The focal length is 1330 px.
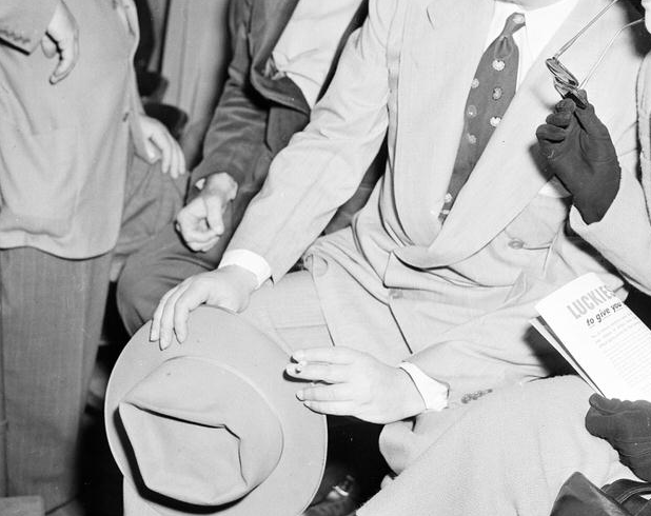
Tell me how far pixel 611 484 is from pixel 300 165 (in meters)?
1.10

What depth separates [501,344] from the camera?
280 centimetres

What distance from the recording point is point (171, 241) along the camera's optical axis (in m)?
3.89

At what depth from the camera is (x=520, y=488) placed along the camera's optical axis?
2365 mm

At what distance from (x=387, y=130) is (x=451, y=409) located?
73 centimetres

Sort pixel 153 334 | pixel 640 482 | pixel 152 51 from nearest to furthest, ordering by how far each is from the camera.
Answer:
1. pixel 640 482
2. pixel 153 334
3. pixel 152 51

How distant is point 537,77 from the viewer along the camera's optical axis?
9.30 ft

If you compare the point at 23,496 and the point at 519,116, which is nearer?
the point at 519,116

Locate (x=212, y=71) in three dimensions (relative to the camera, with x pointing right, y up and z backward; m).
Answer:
(-0.44, 0.72, -5.13)

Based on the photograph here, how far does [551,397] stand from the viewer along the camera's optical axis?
8.09 feet

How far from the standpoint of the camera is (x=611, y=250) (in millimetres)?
2742

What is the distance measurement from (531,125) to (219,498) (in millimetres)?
1003

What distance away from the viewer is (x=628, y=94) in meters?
2.84

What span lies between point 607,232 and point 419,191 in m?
0.43

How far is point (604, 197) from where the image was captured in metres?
2.66

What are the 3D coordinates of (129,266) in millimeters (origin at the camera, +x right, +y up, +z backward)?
(-555, -23, -3819)

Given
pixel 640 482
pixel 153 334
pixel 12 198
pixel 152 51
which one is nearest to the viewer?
pixel 640 482

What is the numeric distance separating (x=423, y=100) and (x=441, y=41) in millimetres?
140

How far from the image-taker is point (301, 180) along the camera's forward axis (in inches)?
120

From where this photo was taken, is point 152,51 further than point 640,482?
Yes

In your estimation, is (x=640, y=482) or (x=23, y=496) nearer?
(x=640, y=482)

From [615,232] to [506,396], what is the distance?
0.47m

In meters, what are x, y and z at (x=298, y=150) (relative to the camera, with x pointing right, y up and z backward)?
(-0.06, 0.25, -3.07)
